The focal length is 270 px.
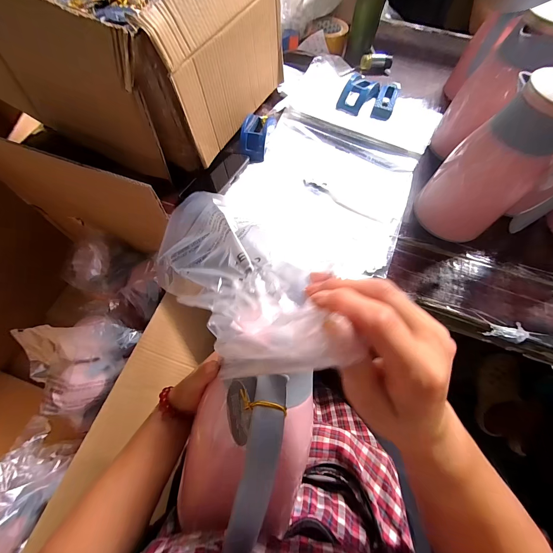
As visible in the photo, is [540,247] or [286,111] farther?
[286,111]

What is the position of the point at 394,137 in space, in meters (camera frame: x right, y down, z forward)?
(0.287, -0.336, 0.648)

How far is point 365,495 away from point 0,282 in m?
1.010

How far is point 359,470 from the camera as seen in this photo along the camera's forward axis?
0.375m

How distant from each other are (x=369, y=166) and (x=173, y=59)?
0.417 metres

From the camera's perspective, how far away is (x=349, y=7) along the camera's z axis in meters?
0.806

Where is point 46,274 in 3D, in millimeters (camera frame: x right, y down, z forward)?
(-761, -7, 885)

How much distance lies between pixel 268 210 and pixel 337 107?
1.289 ft

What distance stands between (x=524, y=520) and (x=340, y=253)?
15.26 inches

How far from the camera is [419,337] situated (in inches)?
5.67

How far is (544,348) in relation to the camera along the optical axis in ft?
1.475

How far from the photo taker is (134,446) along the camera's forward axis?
0.315 metres

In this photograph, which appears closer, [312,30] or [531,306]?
[531,306]

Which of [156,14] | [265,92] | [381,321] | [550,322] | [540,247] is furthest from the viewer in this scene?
[265,92]

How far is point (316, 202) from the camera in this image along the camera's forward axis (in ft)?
1.800

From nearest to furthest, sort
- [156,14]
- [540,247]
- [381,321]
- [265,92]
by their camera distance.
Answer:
1. [381,321]
2. [156,14]
3. [540,247]
4. [265,92]

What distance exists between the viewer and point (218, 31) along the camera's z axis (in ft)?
1.482

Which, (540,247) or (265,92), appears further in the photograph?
(265,92)

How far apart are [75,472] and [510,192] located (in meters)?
0.867

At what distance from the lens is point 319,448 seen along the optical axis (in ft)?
1.299

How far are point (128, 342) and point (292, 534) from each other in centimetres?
46.8

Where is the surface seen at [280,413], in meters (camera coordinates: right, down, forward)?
(0.003, 0.101, 0.198)

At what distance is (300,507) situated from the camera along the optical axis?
33.6 cm
